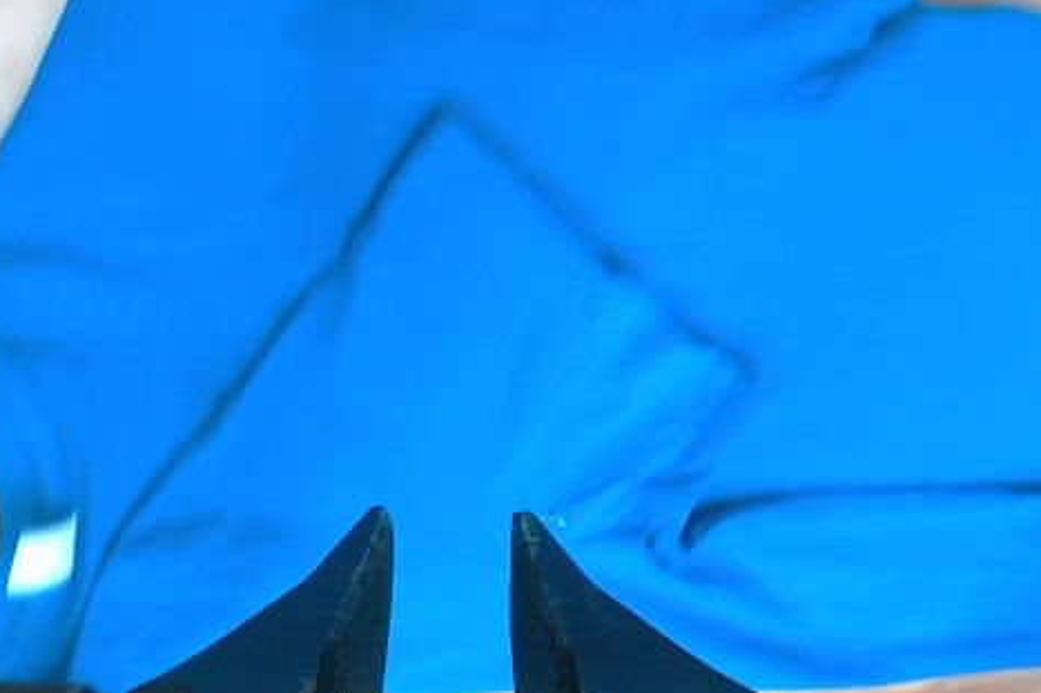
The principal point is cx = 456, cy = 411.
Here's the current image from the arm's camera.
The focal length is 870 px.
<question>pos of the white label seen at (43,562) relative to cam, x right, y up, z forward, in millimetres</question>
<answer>(-142, -52, 297)</answer>
